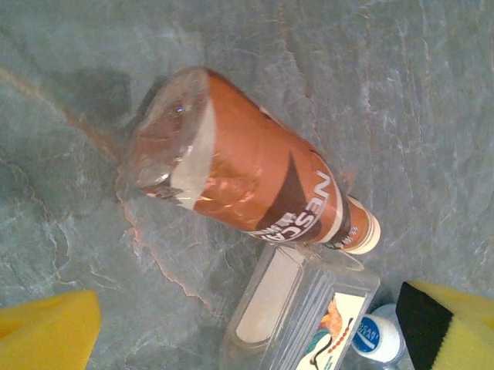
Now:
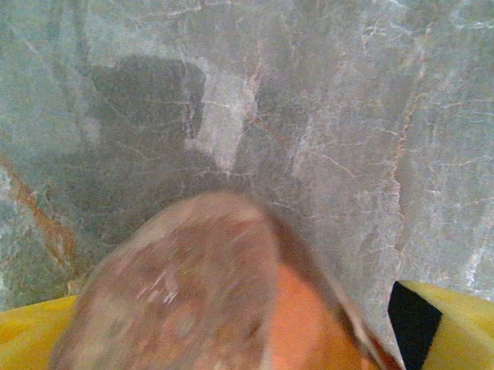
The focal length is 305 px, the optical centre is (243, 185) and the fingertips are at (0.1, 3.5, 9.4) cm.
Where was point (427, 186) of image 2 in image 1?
[311, 49]
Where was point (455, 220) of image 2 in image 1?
[340, 67]
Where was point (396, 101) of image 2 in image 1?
out of view
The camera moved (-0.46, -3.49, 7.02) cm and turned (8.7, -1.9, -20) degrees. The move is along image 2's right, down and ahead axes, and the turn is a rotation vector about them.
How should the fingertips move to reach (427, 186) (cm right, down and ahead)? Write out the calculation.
Same point in image 1: (311, 49)
Lens distortion: small
Without the rotation = (311, 49) rotated by (-8.7, 1.9, 20) degrees = (351, 131)
Parallax in x = 351 - 427 = -76 px
Pixels from centre = 351 - 243 = 108 px
Depth = (focal length × move right - pixels from centre × move ahead) / parallax = (305 × (-0.46) - 108 × 7.02) / (-76) = (-140.3 - 758.16) / (-76) = -898.46 / (-76) = 11.8 cm
Right of the camera = (x - centre x) × depth / focal length = (427 - 243) × 11.8 / 305 = 7.1 cm
Down from the camera = (y - centre y) × depth / focal length = (186 - 185) × 11.8 / 305 = 0.0 cm
Offset = (right, down, depth) - fingertips = (7.1, 0.0, 11.8) - (0.1, 3.5, 9.4) = (7.0, -3.5, 2.4) cm
Between the fingers? no
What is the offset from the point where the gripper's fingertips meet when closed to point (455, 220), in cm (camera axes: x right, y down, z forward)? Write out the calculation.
Same point in image 1: (340, 67)
Lens distortion: small
Without the rotation = (340, 67) rotated by (-8.7, 1.9, 20) degrees = (373, 156)
Parallax in x = 373 - 455 = -82 px
Pixels from centre = 373 - 243 = 130 px
Depth = (focal length × move right - pixels from centre × move ahead) / parallax = (305 × (-0.46) - 130 × 7.02) / (-82) = (-140.3 - 912.6) / (-82) = -1052.9 / (-82) = 12.8 cm
Right of the camera = (x - centre x) × depth / focal length = (455 - 243) × 12.8 / 305 = 8.9 cm
Down from the camera = (y - centre y) × depth / focal length = (220 - 185) × 12.8 / 305 = 1.5 cm
Offset = (right, down, depth) - fingertips = (8.9, 1.5, 12.8) - (0.1, 3.5, 9.4) = (8.8, -2.0, 3.4) cm
Between the fingers? no
